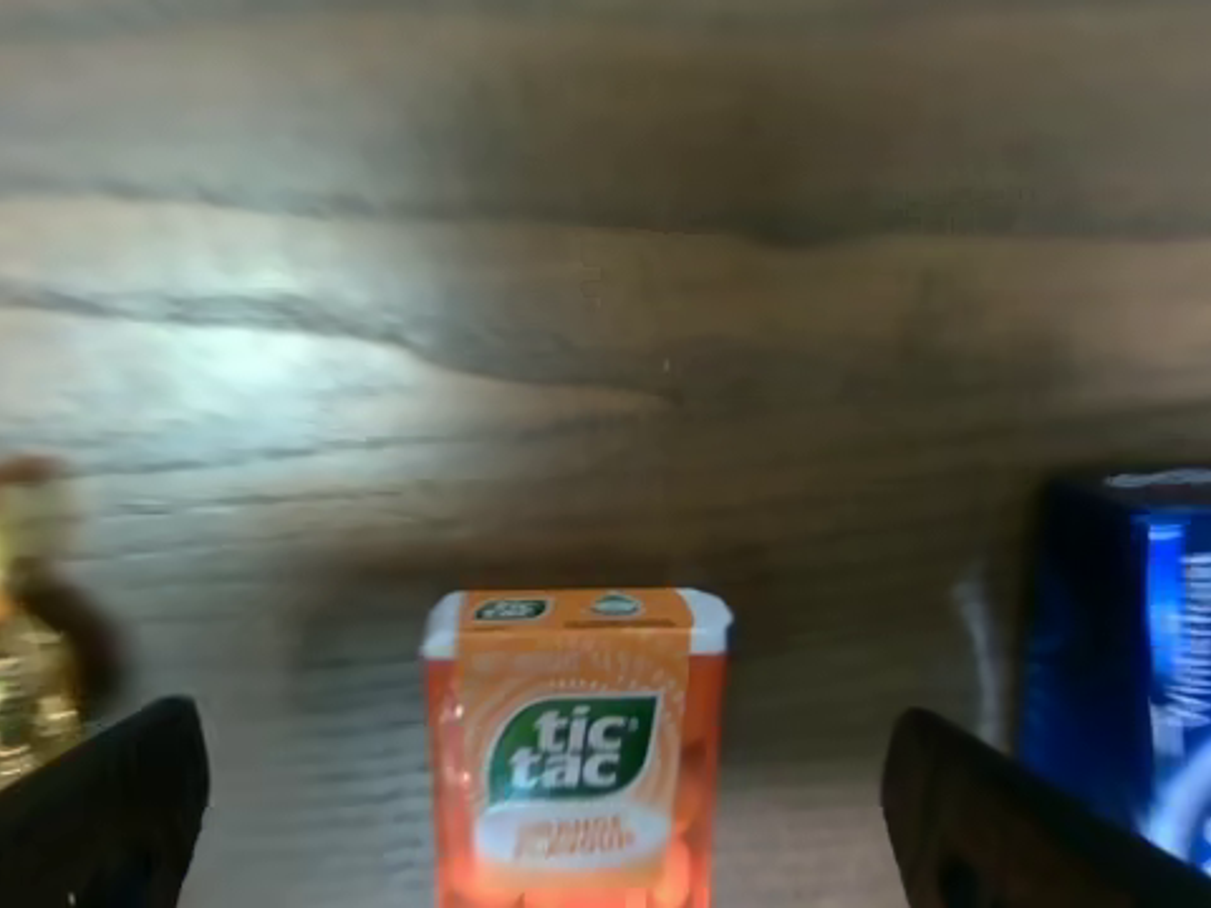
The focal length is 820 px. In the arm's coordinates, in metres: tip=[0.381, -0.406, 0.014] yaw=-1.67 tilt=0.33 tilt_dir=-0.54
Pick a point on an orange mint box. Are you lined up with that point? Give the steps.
Orange mint box: pixel (579, 745)
Going straight down, the gripper lands at: (529, 758)
Gap right in the image ≈ 0.006 m
Gap up in the image ≈ 0.003 m
Image right, in the arm's axes = (cos(yaw), sin(yaw)) = (cos(-1.67), sin(-1.67)) = (-0.099, -0.995)
Image up, in the arm's axes = (-sin(yaw), cos(yaw)) = (0.995, -0.099)
Move = gap right · image right + gap up · image up = 0.006 · (-0.099, -0.995) + 0.003 · (0.995, -0.099) = (0.002, -0.006) m
New position = tip + move = (0.381, -0.406) + (0.002, -0.006) = (0.383, -0.412) m
Length of the move = √(0.002² + (-0.006)²) = 0.006 m
Lined up (within 0.02 m)? 0.006 < 0.02, so yes
